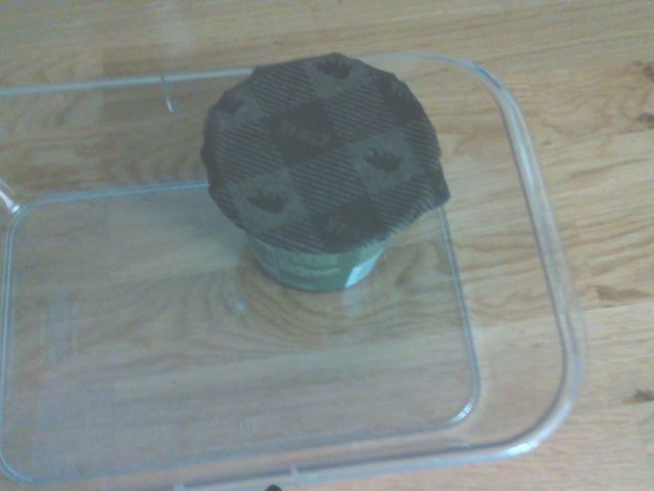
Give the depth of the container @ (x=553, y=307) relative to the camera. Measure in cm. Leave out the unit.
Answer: 32.5
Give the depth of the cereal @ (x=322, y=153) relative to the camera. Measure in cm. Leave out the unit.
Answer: 24.9
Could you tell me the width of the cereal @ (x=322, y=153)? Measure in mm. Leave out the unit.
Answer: 92
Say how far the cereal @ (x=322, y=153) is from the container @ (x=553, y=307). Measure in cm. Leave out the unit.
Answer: 15.8
